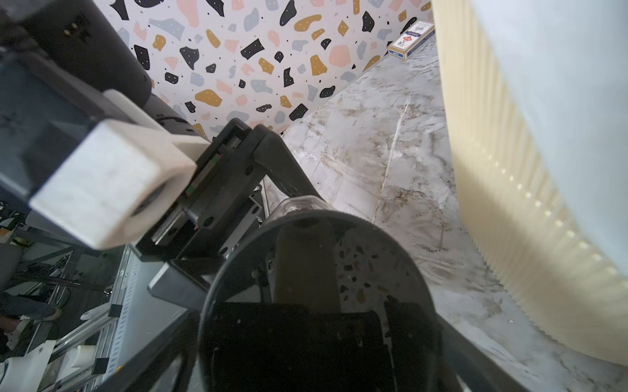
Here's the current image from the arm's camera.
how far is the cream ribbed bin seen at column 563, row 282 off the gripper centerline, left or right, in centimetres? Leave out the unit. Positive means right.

14.3

